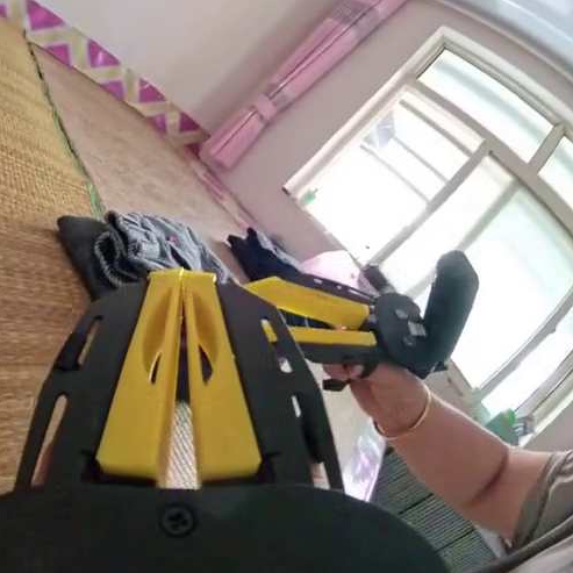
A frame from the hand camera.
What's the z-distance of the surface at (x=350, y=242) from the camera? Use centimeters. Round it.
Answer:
262 cm.
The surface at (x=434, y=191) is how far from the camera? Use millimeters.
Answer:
2478 mm.
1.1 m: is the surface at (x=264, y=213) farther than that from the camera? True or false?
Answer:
True.
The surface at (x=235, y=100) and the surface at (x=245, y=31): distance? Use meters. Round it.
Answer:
0.64 m.
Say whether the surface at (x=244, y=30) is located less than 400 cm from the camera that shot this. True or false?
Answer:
True.
